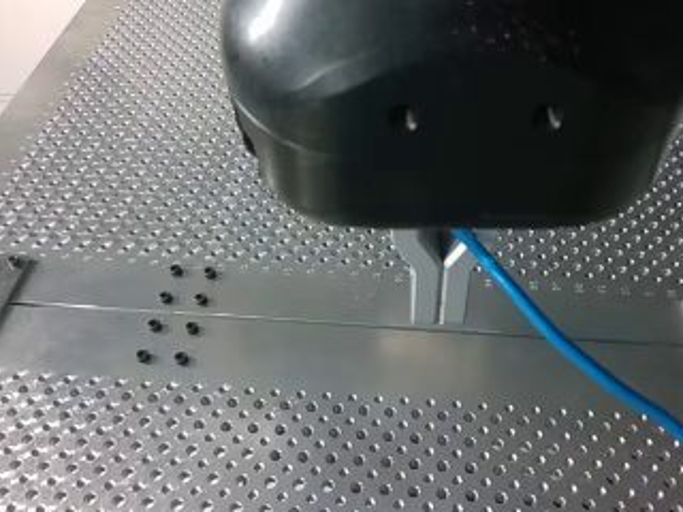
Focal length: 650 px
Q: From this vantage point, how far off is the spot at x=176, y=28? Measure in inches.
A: roughly 34.3 inches
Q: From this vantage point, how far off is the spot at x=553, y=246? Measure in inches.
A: roughly 23.4 inches
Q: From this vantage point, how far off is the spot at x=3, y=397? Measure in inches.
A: roughly 20.1 inches
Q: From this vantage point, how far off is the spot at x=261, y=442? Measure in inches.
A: roughly 18.7 inches
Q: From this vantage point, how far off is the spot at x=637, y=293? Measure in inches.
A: roughly 21.7 inches
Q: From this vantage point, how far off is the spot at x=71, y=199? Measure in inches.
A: roughly 25.8 inches
